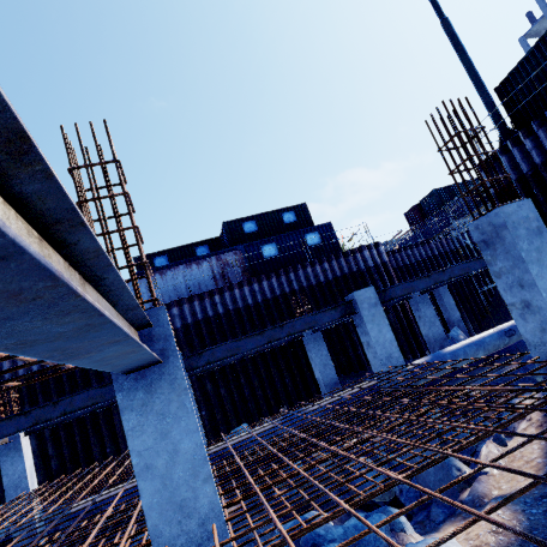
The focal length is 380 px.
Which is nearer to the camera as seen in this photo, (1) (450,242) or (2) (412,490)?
(2) (412,490)

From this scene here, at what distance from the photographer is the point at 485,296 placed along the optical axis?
87.3ft

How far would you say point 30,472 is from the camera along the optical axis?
11.9 m

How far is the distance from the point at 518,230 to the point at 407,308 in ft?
53.6

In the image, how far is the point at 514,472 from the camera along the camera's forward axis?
7.78ft

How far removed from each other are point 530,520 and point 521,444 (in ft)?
17.0

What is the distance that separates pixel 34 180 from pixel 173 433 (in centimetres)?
301

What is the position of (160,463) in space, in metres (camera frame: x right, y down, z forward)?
(-0.98, 1.66, 3.46)

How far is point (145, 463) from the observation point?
3.44 m

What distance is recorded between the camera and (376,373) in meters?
8.94

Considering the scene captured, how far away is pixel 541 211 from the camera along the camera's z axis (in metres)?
12.2

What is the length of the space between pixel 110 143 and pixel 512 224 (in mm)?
5087

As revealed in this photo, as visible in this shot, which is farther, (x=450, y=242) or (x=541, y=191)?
(x=450, y=242)

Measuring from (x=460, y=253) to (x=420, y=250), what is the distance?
3173mm

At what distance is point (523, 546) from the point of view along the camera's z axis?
5921mm

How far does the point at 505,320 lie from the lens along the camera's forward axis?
25040 millimetres

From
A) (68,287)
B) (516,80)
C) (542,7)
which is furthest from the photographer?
(542,7)

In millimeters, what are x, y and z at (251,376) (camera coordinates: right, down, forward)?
(-997, 4743, 18105)

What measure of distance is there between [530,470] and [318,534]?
4.65m

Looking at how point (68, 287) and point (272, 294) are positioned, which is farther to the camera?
point (272, 294)

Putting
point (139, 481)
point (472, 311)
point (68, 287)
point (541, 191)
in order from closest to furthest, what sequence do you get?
point (68, 287)
point (139, 481)
point (541, 191)
point (472, 311)

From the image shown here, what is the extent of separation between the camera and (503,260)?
5.17m

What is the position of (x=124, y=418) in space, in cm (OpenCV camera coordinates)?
(-132, 127, 350)
